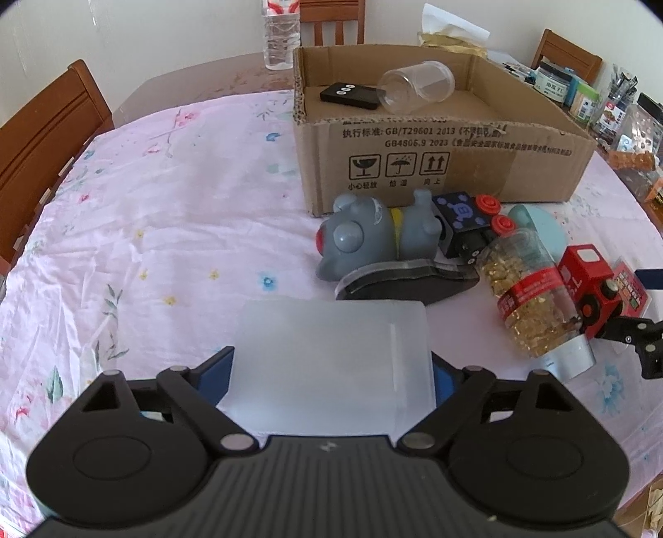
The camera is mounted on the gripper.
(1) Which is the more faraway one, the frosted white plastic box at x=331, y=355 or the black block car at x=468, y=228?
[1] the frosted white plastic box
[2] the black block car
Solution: [2] the black block car
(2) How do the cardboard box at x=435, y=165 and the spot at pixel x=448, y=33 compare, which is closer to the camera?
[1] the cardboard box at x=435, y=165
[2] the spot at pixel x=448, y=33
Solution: [1] the cardboard box at x=435, y=165
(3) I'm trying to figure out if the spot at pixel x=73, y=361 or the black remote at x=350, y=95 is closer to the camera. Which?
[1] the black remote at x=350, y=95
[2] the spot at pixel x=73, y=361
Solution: [2] the spot at pixel x=73, y=361
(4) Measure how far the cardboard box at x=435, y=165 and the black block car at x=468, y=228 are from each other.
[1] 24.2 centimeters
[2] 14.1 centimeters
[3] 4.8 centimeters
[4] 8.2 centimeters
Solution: [3] 4.8 centimeters
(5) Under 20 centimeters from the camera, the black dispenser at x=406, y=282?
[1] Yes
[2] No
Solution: [1] Yes
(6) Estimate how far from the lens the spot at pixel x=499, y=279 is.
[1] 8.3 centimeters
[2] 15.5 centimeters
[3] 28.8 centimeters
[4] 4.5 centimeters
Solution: [2] 15.5 centimeters
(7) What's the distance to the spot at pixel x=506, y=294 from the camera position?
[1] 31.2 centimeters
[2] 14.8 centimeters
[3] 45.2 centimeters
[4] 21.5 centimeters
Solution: [2] 14.8 centimeters
